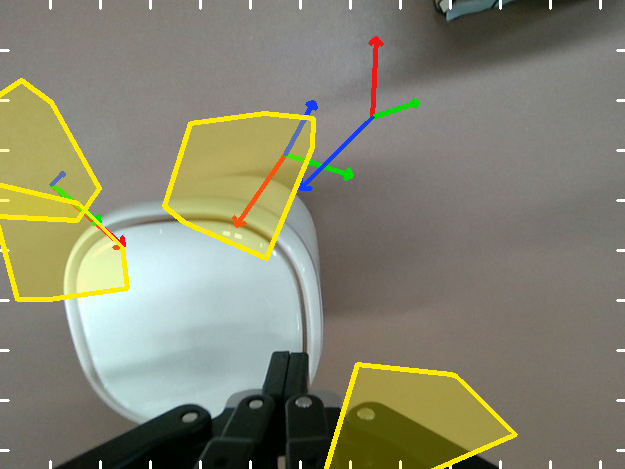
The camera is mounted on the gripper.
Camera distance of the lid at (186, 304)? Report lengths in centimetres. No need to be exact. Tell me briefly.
I'd estimate 18cm.

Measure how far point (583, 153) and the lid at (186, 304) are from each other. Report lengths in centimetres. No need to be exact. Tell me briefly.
About 29cm, straight-line.

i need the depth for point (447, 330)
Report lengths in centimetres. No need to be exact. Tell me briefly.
32cm.

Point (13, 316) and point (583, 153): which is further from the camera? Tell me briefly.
Point (13, 316) is deeper.

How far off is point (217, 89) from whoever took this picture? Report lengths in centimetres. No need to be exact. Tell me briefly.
27cm.

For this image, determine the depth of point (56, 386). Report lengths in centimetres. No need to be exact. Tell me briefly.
The camera is 35cm from point (56, 386).

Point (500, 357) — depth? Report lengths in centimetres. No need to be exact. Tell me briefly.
About 33cm from the camera.

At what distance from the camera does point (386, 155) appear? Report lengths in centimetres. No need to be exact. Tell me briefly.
It's 28cm away.

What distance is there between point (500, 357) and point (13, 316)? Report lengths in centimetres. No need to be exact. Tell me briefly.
~43cm

